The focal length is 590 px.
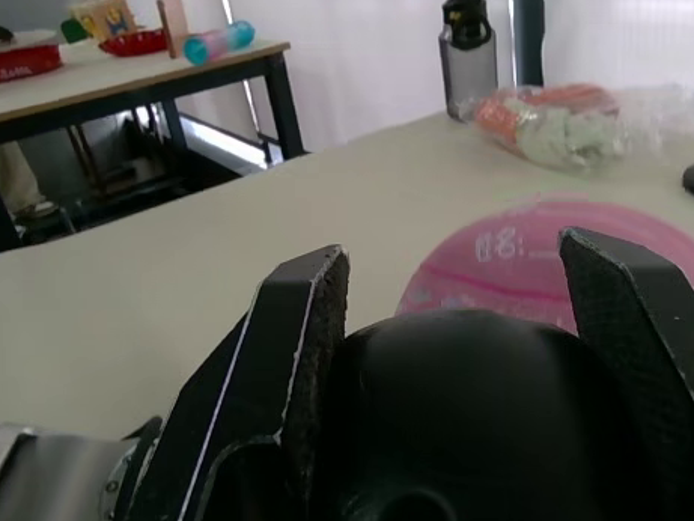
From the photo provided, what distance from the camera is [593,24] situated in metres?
0.947

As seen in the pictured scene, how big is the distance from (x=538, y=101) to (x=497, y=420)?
78.0 cm

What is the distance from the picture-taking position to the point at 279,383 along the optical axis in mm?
64

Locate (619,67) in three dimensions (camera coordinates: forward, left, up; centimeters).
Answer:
(93.5, -46.0, 32.6)

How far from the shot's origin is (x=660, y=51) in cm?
86.3

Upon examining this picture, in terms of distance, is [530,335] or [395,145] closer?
[530,335]

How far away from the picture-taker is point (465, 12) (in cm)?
85.4

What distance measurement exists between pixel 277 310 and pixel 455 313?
0.089ft

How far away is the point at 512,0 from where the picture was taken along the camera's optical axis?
41.22 inches

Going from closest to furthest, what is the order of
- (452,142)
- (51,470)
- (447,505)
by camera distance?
(447,505) → (51,470) → (452,142)

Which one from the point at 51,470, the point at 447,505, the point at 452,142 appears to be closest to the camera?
the point at 447,505

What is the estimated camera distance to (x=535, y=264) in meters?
0.293

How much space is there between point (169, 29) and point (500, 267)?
5.553 feet

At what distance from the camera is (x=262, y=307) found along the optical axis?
0.240 feet

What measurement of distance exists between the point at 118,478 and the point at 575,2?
1.005 meters

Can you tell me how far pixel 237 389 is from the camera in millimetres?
64

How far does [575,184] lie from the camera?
663mm

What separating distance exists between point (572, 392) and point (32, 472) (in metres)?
0.284

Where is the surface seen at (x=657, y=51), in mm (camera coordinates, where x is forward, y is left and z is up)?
(868, -490, 329)

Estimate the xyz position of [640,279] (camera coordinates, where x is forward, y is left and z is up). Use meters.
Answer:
(0.070, -0.036, -0.002)

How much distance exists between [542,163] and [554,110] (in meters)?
0.078

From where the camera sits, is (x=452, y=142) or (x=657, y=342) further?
(x=452, y=142)
